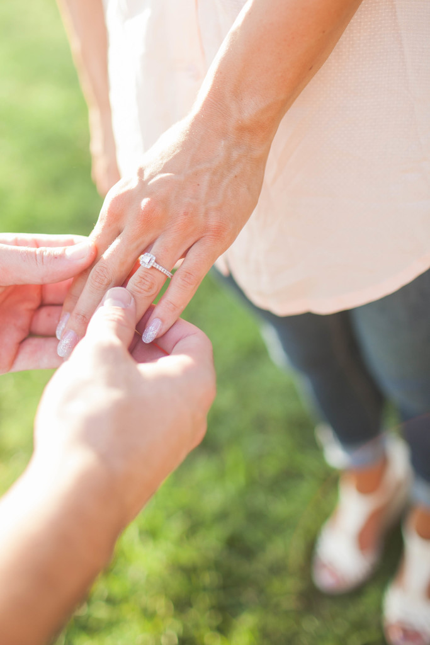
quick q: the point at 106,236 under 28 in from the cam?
Yes
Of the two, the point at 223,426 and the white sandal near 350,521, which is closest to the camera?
The white sandal near 350,521
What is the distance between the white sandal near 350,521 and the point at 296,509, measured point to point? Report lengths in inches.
Roughly 3 in
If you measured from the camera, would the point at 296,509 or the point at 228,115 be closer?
The point at 228,115
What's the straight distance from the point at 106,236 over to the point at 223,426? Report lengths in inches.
Roughly 20 in
